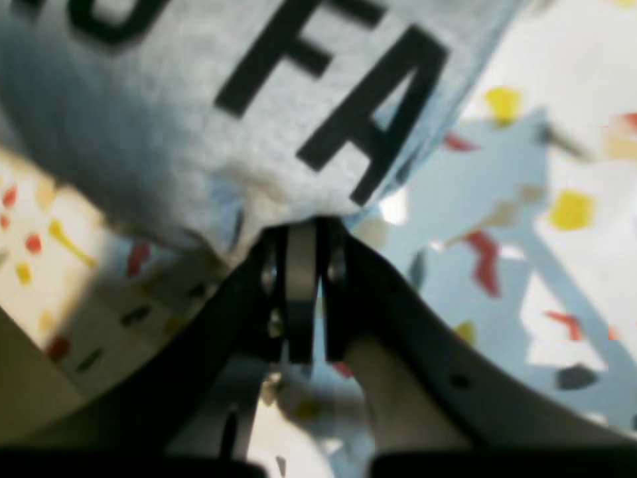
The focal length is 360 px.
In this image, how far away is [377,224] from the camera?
11.3 centimetres

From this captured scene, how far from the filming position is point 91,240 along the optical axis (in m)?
0.145

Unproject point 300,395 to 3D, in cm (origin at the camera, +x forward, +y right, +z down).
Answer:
(12.7, -0.6, 5.5)

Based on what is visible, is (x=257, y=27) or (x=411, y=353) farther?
(x=257, y=27)

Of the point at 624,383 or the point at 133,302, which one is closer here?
the point at 624,383

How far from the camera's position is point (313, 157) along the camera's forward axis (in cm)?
10.9

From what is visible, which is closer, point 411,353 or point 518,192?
point 411,353

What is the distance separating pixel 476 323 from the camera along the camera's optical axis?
4.47 inches

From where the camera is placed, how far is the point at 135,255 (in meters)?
0.140

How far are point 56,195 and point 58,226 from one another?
13 mm

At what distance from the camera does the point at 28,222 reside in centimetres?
15.3

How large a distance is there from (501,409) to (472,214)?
7.3cm

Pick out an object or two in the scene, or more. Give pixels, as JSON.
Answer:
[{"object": "T-shirt", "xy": [185, 112]}]

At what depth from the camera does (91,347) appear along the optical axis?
0.146 m

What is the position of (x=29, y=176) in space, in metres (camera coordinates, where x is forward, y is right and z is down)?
(0.153, -0.124, -0.027)

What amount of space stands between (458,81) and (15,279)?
191 millimetres

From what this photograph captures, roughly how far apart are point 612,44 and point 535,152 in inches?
1.45

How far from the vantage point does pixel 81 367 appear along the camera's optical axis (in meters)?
0.147
